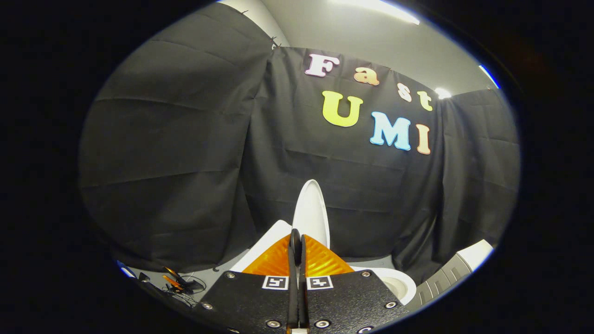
Please determine how far apart the surface at <354, 174> and the surface at <431, 150> are.
(A) 18.7 in
(B) 34.0 in
Answer: B
Could you work out the distance between the surface at <357, 67> and the surface at <393, 248>?
(A) 164.3 in
(B) 80.5 in
(C) 39.5 in
Answer: B
camera to the surface at <393, 248> distance pls
(A) 45.1 in
(B) 84.5 in
(C) 24.1 in
(D) 12.9 in
Answer: A
I'd like the distance from the camera to the surface at <399, 170>.
(A) 41.4 in
(B) 26.6 in
Answer: A
I'm checking: the surface at <411, 223> further than 90 in from the camera?
(A) Yes
(B) No
Answer: B
How far do you reckon the surface at <360, 244> is from the surface at <399, 170>?
(A) 14.7 in
(B) 30.8 in
(C) 3.4 in
(D) 7.0 in
Answer: B
